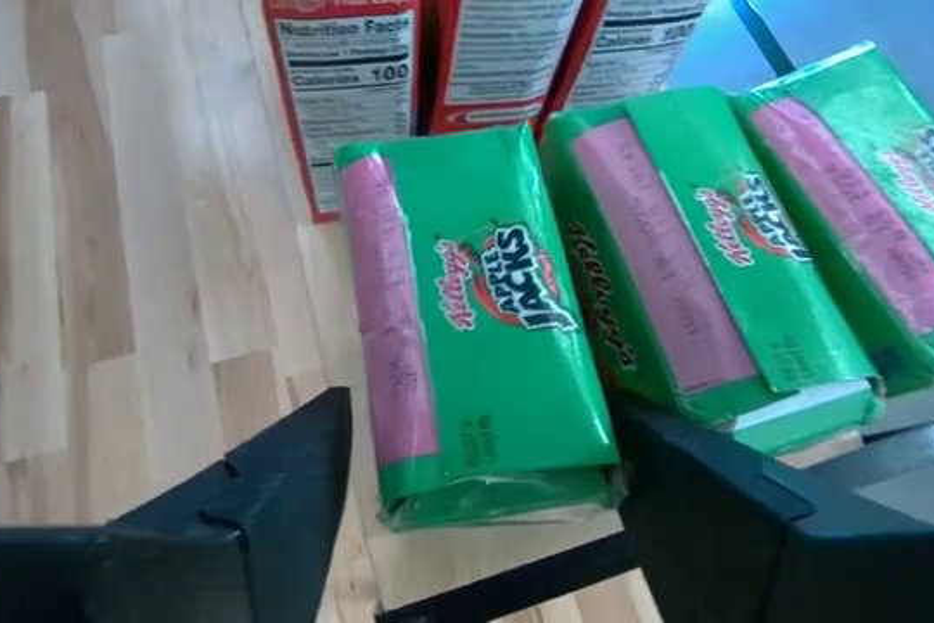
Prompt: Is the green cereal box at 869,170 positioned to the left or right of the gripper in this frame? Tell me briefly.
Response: Right, that's it.

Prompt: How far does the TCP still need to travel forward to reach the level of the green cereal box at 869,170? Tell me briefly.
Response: About 0.021 metres, forward only.

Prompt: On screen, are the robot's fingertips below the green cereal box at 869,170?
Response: Yes.

